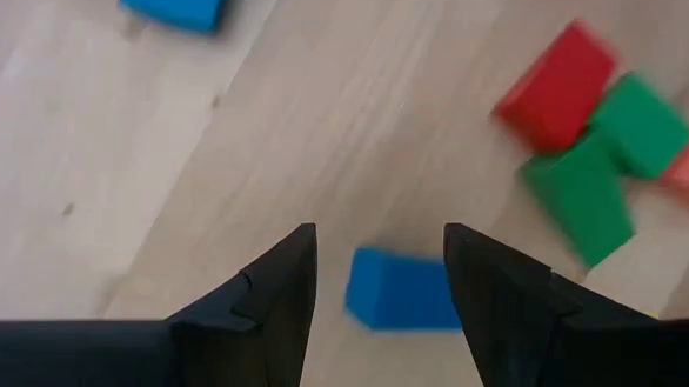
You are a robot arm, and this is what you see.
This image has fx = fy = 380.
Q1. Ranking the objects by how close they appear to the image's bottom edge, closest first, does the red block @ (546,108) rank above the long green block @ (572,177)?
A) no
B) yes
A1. A) no

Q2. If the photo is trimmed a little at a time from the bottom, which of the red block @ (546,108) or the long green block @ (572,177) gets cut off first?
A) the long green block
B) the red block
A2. A) the long green block

